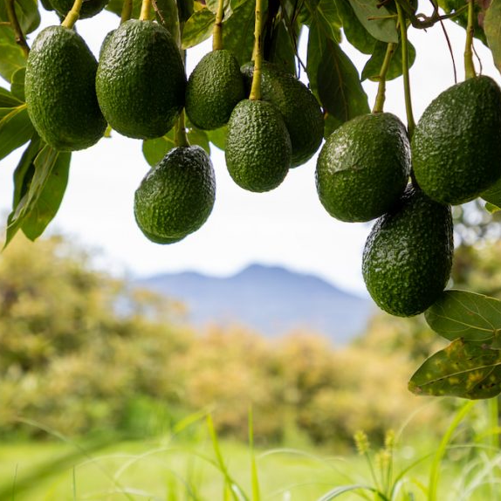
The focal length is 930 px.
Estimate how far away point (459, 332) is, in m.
0.806
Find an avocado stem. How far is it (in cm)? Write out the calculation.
Pixel: (469, 44)
Edge pixels: (468, 78), (470, 1)
Size in pixels = sqrt((470 - 468)^2 + (78 - 1)^2) = 77 px
Physical size: about 5.9 cm
Depth = focal length * physical size / size in pixels = 930 * 5.9 / 77 = 71.3 cm
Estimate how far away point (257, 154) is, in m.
0.729
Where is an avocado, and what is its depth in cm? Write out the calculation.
Pixel: (410, 254)
Edge pixels: (394, 313), (424, 195)
Size in pixels = sqrt((424 - 394)^2 + (313 - 195)^2) = 122 px
Physical size: about 9.7 cm
Depth = focal length * physical size / size in pixels = 930 * 9.7 / 122 = 73.9 cm
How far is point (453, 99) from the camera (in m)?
0.692
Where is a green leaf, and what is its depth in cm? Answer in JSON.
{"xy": [494, 360], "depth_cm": 80.7}
